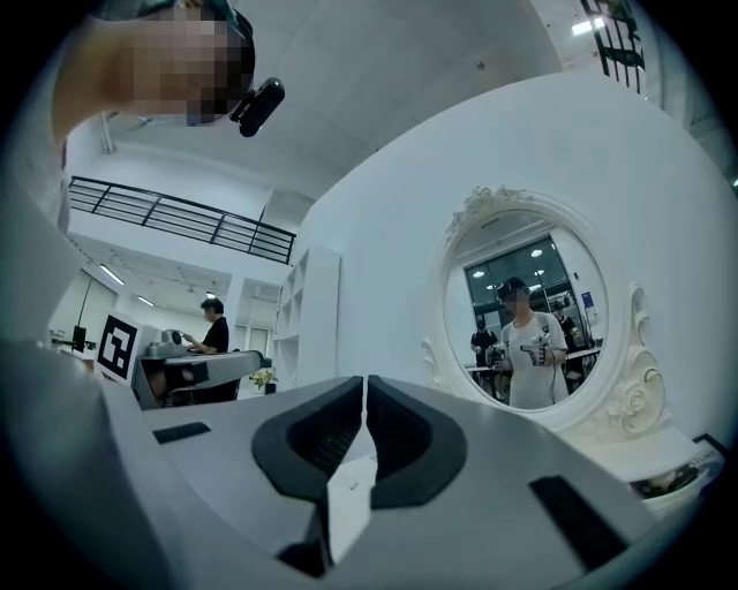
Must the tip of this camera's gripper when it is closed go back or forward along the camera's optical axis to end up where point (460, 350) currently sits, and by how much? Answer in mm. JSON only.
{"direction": "forward", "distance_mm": 397}

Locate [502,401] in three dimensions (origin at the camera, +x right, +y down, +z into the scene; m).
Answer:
(0.366, 0.309, 0.364)

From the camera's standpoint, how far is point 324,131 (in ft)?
11.468

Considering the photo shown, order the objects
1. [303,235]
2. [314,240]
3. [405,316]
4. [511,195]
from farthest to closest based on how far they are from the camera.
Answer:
[303,235] > [314,240] > [405,316] > [511,195]

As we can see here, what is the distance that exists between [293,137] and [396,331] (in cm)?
528.8

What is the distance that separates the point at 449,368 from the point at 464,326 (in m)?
0.142

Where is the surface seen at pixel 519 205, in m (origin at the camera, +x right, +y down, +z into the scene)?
(0.454, -0.257, 0.402)

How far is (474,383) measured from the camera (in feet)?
1.427

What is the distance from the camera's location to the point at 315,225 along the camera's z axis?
2.447m

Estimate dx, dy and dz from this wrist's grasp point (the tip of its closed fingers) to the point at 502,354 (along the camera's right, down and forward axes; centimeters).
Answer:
(38.6, 13.1, 30.6)

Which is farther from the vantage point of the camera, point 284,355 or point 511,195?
point 284,355

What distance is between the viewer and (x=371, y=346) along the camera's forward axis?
83.6 centimetres

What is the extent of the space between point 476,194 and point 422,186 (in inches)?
15.34

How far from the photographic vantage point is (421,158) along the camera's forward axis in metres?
0.861

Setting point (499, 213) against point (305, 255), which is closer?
point (499, 213)

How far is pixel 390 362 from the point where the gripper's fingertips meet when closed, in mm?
666

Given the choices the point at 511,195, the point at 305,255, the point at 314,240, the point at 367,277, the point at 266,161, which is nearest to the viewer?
the point at 511,195

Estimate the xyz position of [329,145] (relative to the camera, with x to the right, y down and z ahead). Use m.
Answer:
(-1.089, -3.879, 3.829)

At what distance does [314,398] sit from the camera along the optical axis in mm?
68

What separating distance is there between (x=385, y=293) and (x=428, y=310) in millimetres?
292

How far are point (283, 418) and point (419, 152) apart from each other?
1.269 metres

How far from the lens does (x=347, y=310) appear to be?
1108mm

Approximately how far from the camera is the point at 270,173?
3.728m

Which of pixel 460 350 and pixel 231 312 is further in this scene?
pixel 231 312

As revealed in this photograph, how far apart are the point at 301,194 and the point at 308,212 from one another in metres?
1.654

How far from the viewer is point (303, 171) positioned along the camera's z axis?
406.8 centimetres

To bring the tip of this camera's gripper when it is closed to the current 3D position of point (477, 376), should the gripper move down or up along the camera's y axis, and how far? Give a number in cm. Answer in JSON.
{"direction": "down", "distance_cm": 20.4}
